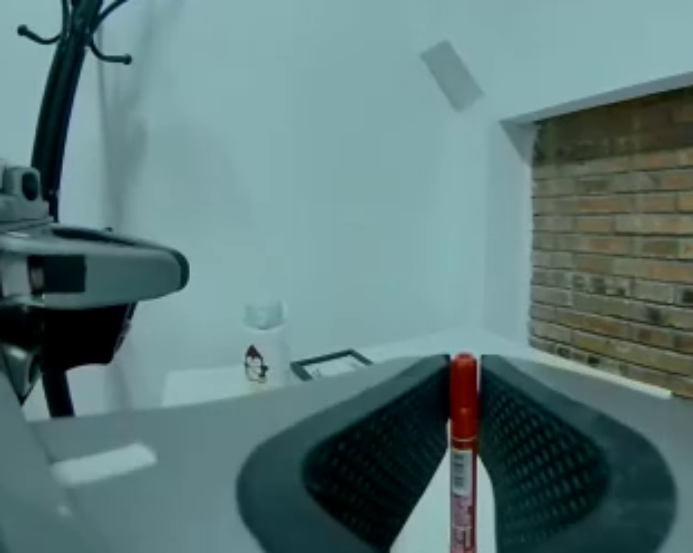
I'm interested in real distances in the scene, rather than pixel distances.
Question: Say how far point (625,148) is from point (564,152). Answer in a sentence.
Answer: They're about 19.1 cm apart.

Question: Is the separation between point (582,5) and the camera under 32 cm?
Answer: no

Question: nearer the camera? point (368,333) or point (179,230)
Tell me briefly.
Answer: Going with point (179,230).

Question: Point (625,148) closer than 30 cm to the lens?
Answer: no

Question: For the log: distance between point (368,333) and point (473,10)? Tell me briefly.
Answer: About 99.1 cm, straight-line.

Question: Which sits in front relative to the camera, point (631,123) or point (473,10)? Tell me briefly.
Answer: Point (631,123), it seems.

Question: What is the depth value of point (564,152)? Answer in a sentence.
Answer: It's roughly 76.8 cm from the lens.

